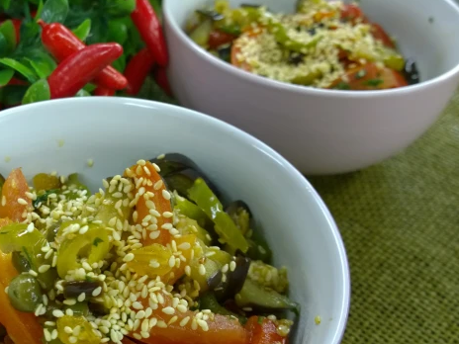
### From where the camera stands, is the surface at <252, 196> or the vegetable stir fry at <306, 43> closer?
the surface at <252, 196>

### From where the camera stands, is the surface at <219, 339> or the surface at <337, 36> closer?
the surface at <219, 339>

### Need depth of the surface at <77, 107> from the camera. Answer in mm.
292 mm

